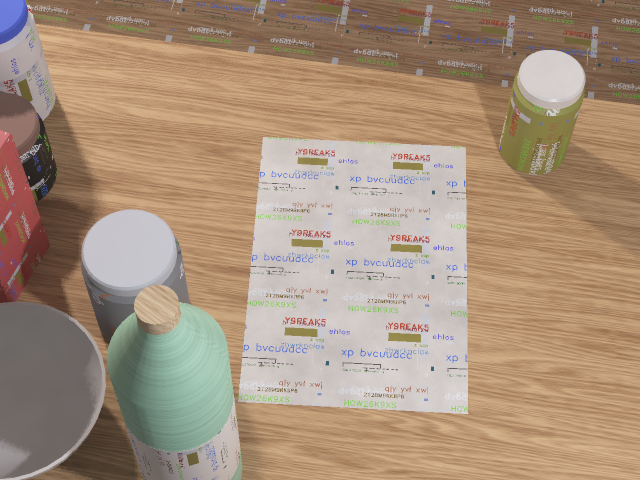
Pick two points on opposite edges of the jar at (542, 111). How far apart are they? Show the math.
Real span ≈ 6.6 cm
Edge pixels: (509, 103), (576, 120)
Span in pixels = √((576 - 509)² + (120 - 103)²) = 69 px
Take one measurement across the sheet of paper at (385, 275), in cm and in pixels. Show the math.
Real span ≈ 20.9 cm
Edge pixels: (251, 269), (466, 280)
Span in pixels = √((466 - 251)² + (280 - 269)²) = 215 px
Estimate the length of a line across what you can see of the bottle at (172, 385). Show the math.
Real span ≈ 8.5 cm
Edge pixels: (115, 392), (231, 378)
Span in pixels = √((231 - 115)² + (392 - 378)²) = 117 px
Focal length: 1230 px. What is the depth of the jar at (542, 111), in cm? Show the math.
Distance from the camera = focal length · real span / span in pixels = 1230 · 6.6 / 69 = 117.7 cm
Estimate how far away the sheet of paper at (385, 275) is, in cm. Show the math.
Distance from the camera = focal length · real span / span in pixels = 1230 · 20.9 / 215 = 119.6 cm
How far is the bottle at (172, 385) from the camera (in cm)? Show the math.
Distance from the camera = focal length · real span / span in pixels = 1230 · 8.5 / 117 = 89.4 cm
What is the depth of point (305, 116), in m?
1.29
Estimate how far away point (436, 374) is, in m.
1.14
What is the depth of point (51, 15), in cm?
229.9
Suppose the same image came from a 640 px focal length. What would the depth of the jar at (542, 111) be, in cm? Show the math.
Distance from the camera = focal length · real span / span in pixels = 640 · 6.6 / 69 = 61.2 cm
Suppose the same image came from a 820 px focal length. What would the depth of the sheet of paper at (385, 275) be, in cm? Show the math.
Distance from the camera = focal length · real span / span in pixels = 820 · 20.9 / 215 = 79.7 cm
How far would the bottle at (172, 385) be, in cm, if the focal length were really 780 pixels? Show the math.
Distance from the camera = focal length · real span / span in pixels = 780 · 8.5 / 117 = 56.7 cm
